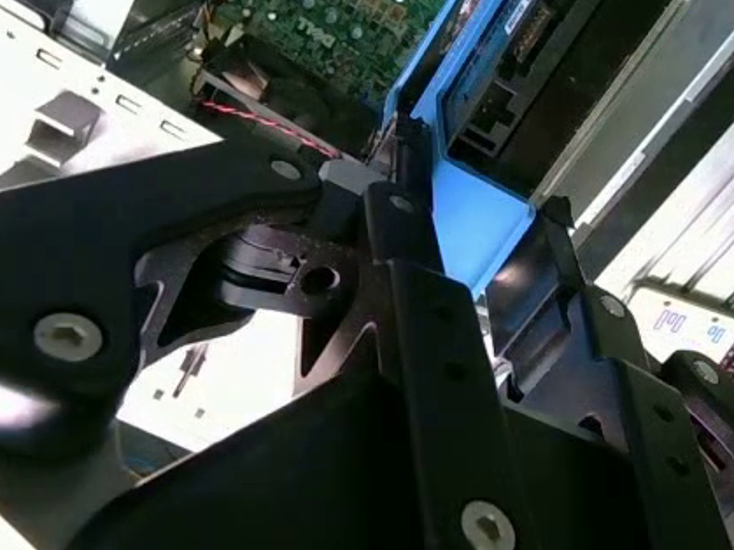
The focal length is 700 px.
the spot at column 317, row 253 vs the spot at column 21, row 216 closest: the spot at column 21, row 216
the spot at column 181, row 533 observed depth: 61 mm
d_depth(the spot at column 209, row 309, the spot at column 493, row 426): 29 mm
